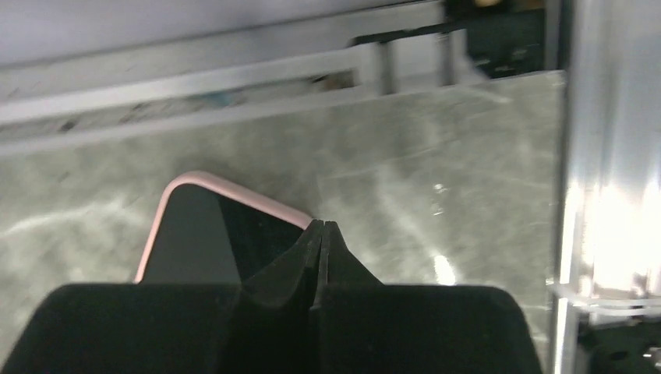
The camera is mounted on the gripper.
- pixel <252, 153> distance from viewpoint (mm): 157
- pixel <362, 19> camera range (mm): 184
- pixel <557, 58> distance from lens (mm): 152
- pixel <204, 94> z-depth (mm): 165
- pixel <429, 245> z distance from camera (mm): 172
